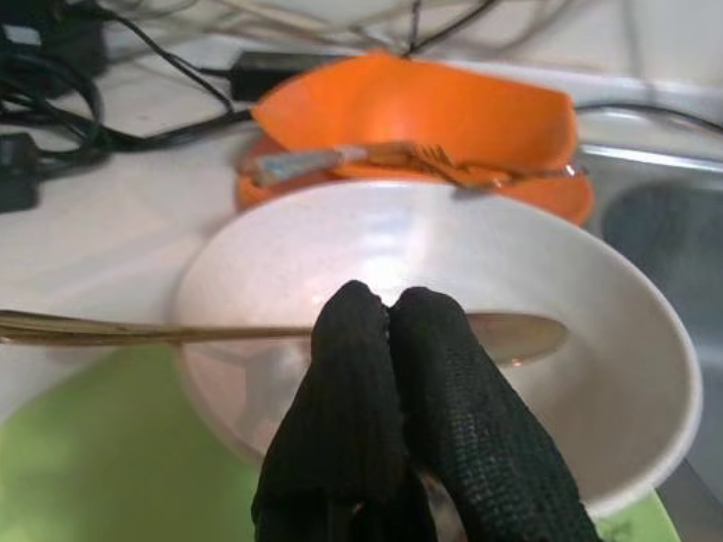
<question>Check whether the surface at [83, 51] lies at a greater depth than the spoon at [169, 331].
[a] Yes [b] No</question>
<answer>[a]</answer>
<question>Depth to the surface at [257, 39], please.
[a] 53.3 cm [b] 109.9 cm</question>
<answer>[a]</answer>
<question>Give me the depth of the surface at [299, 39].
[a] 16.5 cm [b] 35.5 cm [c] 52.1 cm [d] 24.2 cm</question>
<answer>[c]</answer>
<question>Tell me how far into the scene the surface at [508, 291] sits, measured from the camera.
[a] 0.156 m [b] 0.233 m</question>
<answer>[b]</answer>
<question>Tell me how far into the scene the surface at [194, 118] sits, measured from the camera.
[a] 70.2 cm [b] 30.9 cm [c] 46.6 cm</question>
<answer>[c]</answer>
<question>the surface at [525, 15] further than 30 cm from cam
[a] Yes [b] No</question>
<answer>[a]</answer>
